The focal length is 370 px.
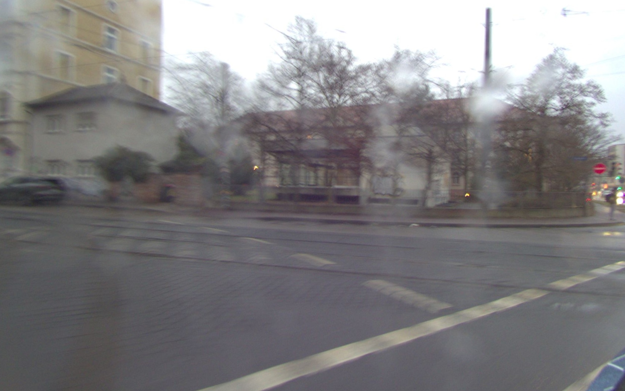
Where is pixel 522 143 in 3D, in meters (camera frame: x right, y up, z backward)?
(13.89, 3.29, -23.83)

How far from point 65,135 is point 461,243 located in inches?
1065

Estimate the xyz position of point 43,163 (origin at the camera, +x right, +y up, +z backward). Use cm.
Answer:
(-1931, 222, -2701)

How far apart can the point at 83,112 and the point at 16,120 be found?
22.9 feet

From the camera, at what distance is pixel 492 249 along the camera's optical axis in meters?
8.88

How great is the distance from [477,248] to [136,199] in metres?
20.4

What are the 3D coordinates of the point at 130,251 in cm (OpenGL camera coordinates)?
(-387, -113, -799)

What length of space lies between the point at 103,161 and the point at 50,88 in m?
10.8

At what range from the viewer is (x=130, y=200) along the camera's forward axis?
2319cm

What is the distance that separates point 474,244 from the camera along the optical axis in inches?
369

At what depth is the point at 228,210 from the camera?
62.7ft

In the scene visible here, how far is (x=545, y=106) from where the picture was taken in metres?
18.9

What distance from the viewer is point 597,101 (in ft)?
64.8

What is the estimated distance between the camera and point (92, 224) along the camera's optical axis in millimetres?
12499

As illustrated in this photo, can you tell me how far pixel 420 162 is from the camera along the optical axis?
26.4 m

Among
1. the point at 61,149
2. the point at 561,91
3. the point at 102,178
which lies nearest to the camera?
the point at 561,91

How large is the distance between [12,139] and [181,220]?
22.5m

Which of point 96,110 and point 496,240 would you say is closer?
point 496,240

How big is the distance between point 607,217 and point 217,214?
21.6 m

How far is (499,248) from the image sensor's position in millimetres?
8893

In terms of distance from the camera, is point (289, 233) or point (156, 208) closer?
point (289, 233)

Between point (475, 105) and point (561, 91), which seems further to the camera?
point (475, 105)

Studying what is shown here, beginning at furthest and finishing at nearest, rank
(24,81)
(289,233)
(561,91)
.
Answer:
(24,81) > (561,91) > (289,233)
